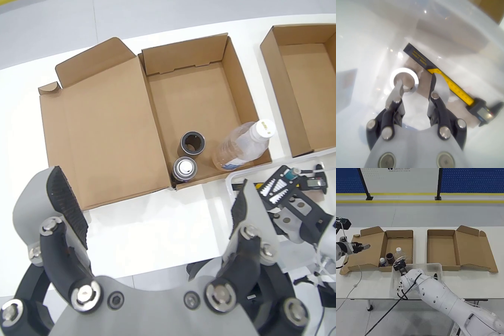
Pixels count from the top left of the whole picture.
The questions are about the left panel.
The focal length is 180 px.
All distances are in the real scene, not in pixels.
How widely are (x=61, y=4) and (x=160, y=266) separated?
84.57 inches

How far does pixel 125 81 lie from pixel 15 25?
6.157 feet

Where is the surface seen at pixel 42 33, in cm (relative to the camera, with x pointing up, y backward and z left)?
(111.4, -138.3, 103.6)

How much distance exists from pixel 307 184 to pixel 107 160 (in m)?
0.464

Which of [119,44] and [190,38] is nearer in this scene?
[119,44]

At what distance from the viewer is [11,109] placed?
443 mm

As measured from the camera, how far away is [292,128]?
424 mm

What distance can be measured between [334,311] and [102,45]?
180.4cm

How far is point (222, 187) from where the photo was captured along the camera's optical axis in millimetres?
431

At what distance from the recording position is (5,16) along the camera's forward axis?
140.9 cm

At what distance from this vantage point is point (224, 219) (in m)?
0.419

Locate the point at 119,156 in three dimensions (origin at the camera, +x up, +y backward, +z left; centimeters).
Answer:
(2.4, -38.3, 10.4)

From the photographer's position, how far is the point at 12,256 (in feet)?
1.272

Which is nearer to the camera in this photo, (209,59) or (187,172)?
(187,172)

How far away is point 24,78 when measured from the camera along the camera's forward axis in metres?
0.456

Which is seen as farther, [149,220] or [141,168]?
[149,220]

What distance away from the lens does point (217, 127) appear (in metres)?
0.451
